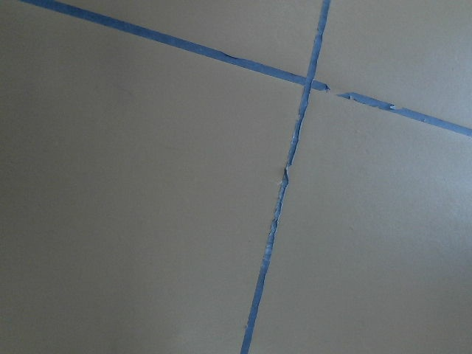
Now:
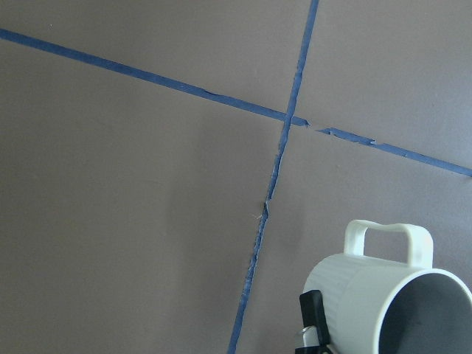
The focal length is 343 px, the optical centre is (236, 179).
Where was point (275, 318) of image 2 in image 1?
[295, 282]
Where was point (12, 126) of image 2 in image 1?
[30, 92]
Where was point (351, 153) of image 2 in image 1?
[370, 118]
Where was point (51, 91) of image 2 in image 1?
[69, 54]
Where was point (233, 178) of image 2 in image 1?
[253, 144]
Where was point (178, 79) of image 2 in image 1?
[197, 42]
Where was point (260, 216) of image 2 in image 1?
[280, 182]
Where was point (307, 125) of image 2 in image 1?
[327, 90]
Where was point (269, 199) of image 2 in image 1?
[289, 165]
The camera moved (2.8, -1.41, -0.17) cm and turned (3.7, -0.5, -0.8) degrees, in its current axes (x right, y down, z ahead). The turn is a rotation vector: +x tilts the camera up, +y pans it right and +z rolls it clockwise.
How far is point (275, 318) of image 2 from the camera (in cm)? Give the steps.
Match in image 1: (295, 282)
Lens distortion: small
Without the rotation = (295, 282) rotated by (-3.7, 0.5, 0.8) degrees = (298, 308)
Disparity in x = 298 − 275 = 23 px
Pixels from centre = 298 − 236 = 62 px
Depth = (focal length × move right − pixels from centre × move ahead) / disparity = (343 × 2.8 − 62 × (-0.17)) / 23 = (960.4 − (-10.54)) / 23 = 970.94 / 23 = 42.2 cm
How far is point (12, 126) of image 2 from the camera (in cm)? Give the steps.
Match in image 1: (30, 92)
Lens distortion: small
Without the rotation = (30, 92) rotated by (-3.7, 0.5, 0.8) degrees = (38, 113)
Disparity in x = 38 − 12 = 26 px
Pixels from centre = 38 − 236 = -198 px
Depth = (focal length × move right − pixels from centre × move ahead) / disparity = (343 × 2.8 − (-198) × (-0.17)) / 26 = (960.4 − 33.66) / 26 = 926.74 / 26 = 35.6 cm
